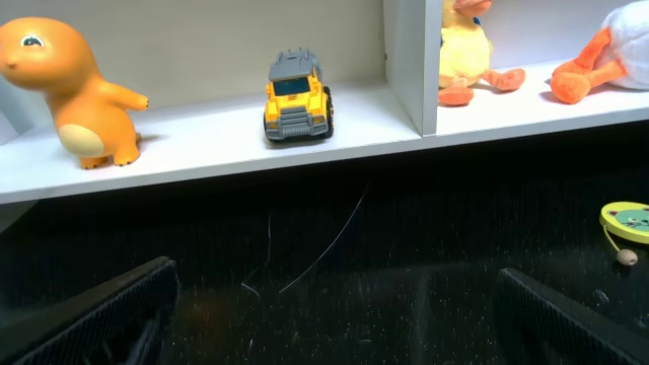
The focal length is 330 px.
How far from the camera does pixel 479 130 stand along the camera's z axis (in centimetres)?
28.3

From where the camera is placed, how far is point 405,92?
33.3 cm

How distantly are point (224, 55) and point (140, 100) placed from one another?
0.150 m

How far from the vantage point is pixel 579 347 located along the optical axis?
0.064m

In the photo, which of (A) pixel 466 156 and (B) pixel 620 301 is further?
(A) pixel 466 156

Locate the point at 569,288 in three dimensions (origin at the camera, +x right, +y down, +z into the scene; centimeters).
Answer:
(19.2, 8.0, 24.8)

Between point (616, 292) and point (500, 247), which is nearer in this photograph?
point (616, 292)

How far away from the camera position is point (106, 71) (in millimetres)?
448

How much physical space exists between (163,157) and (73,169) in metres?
0.101

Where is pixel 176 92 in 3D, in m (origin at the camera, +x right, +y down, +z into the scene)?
(-0.199, -0.129, 0.464)

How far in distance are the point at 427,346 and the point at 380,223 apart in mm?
135

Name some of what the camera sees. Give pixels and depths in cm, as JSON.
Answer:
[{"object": "yellow duck plush", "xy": [472, 56], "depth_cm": 33.4}, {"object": "wooden handle", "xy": [627, 258], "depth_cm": 25.7}, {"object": "yellow truck", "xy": [297, 96], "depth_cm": 28.6}]

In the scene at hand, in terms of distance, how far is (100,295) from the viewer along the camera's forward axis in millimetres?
74

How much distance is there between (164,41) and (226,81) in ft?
0.296

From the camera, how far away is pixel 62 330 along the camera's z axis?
2.41 inches

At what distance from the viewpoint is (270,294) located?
28.4 centimetres

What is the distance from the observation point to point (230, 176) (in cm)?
46.7

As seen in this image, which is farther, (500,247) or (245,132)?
(245,132)
